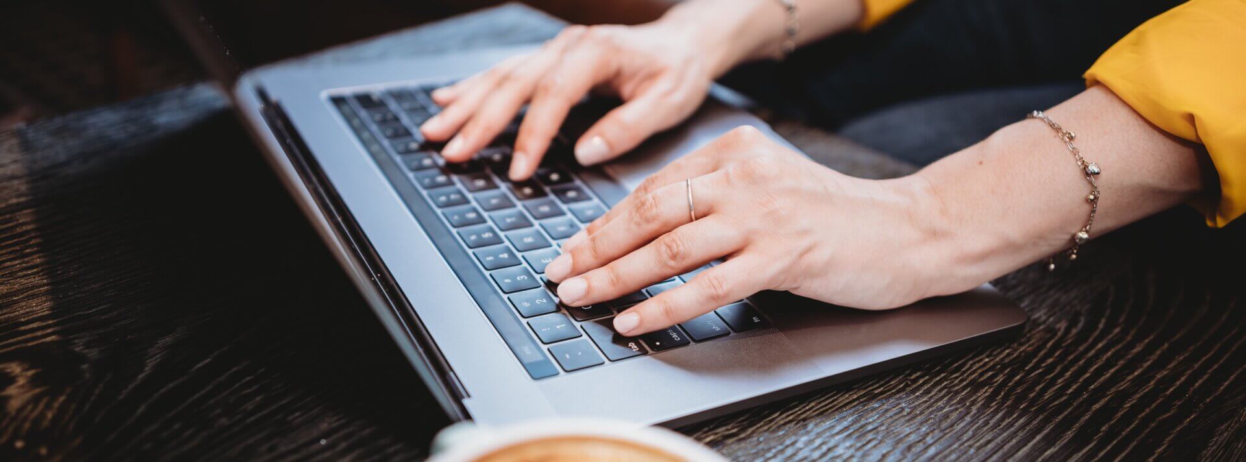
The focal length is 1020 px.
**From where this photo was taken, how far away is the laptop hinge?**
0.436 metres.

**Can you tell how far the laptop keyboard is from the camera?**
Roughly 0.469 metres.

